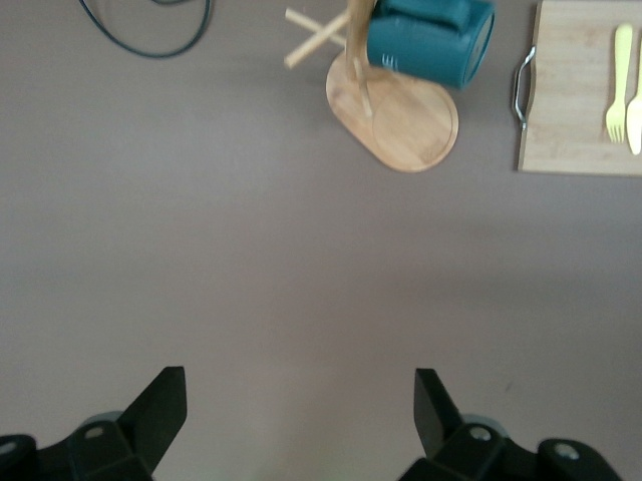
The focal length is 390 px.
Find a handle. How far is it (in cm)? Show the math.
Position in the image: (625, 30)
Endpoints: (623, 23), (623, 100)
Size in the image = 100 - 23 = 77 px
Actual size ≈ 10.3 cm
Depth = focal length · actual size / size in the image = 390 · 10.3 / 77 = 52.2 cm
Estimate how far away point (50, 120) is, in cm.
62.1
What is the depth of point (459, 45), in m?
0.327
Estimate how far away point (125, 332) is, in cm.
67.4
